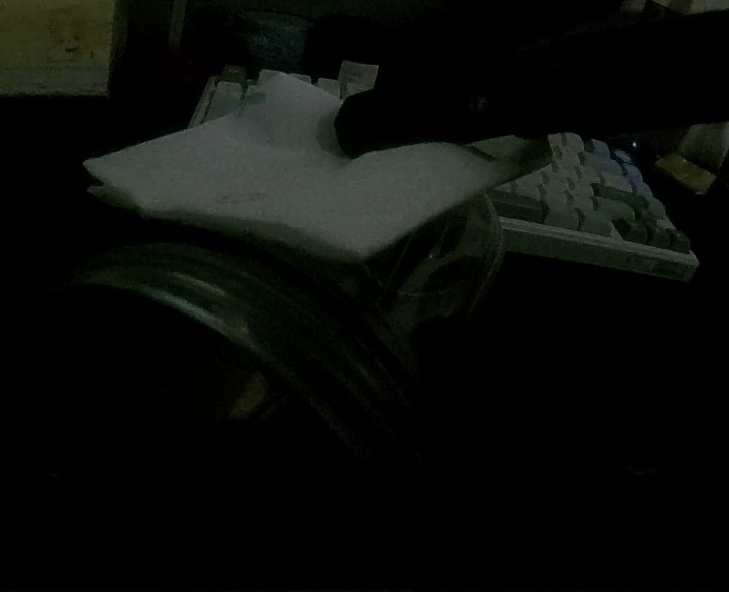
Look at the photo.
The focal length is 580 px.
the spot at pixel (4,43) further from lens than the spot at pixel (441,155)
(1) No (2) Yes
Answer: 2
Judging from the image, how far is the spot at pixel (4,43) from the spot at pixel (37,55)?
Answer: 0.026 m
Tell me the distance from the camera to the spot at pixel (677,141).
(1) 0.254 m (2) 0.066 m (3) 0.129 m (4) 0.501 m
Answer: 4
Depth estimate for the spot at pixel (623,219), please.
(1) 0.297 m (2) 0.176 m
Answer: 1
So how far away from us is the spot at pixel (430,158) in this picture?
(1) 0.123 m (2) 0.852 m (3) 0.447 m (4) 0.235 m
Answer: 1
Any idea how far the spot at pixel (441,155) is from the spot at pixel (430,158)?
Answer: 0.003 m
I need to know if the spot at pixel (37,55) is closer than 0.16 m to the camera.
(1) Yes (2) No
Answer: 2
